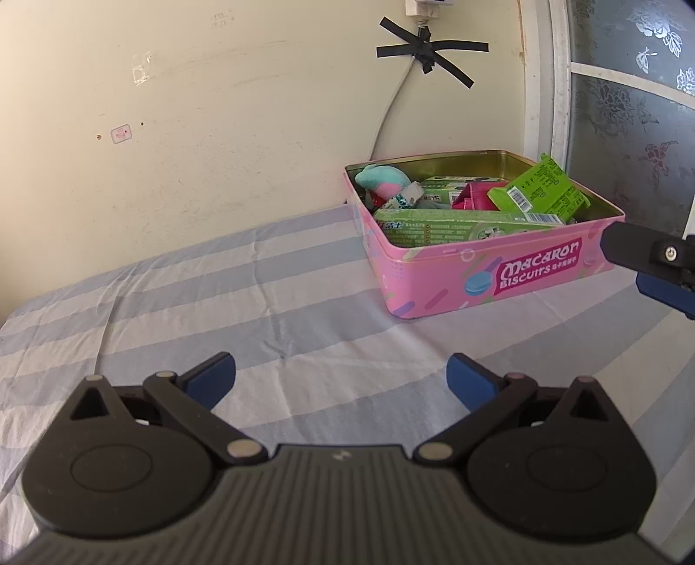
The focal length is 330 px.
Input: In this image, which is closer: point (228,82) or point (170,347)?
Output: point (170,347)
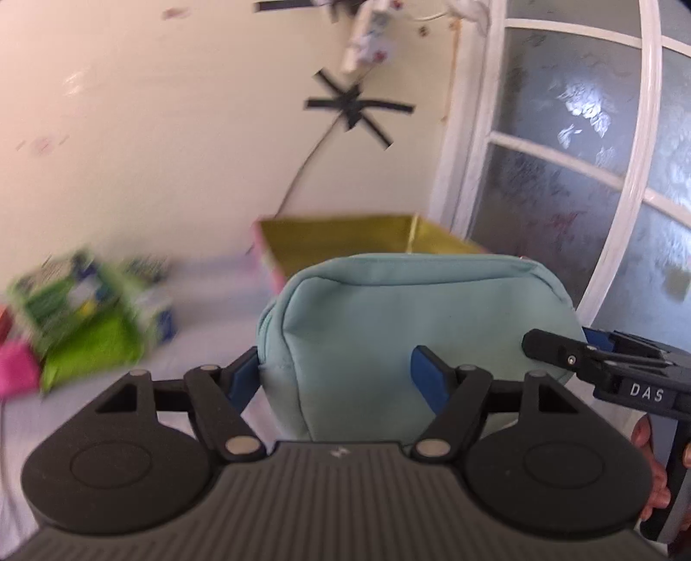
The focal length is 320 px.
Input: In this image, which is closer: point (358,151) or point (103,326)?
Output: point (103,326)
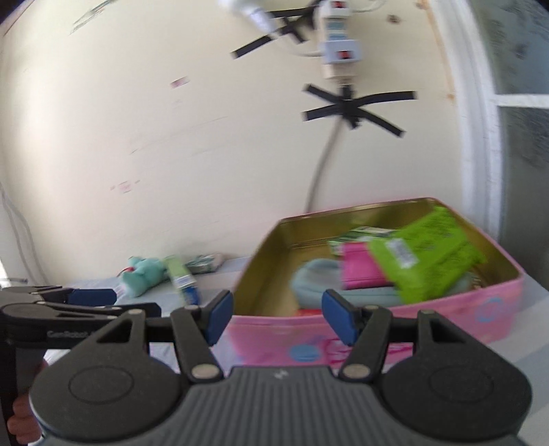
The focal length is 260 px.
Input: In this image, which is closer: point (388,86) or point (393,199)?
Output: point (388,86)
